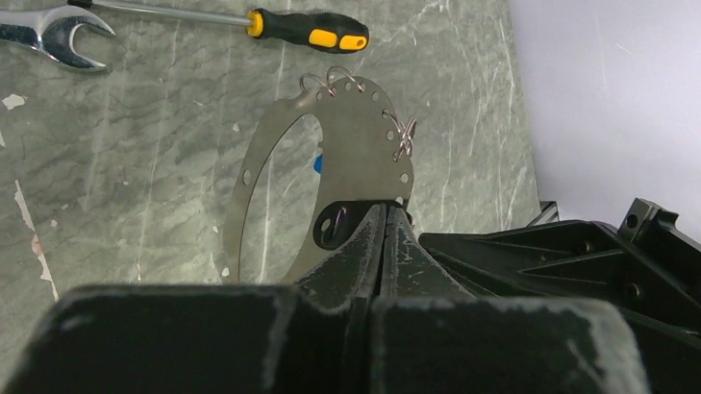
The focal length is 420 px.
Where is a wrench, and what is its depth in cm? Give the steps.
Location: (40, 31)
Edge pixels: (47, 57), (64, 6)
Span in the image = √((64 − 47)² + (57 − 6)²) = 54 px
Physical span ≈ 2.7 cm
Distance from the camera = focal length × physical span / span in the image = 420 × 2.7 / 54 = 21.0 cm
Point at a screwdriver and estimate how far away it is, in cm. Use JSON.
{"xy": [332, 33], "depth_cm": 31.7}
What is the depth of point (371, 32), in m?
0.39
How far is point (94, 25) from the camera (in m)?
0.22
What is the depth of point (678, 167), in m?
0.60
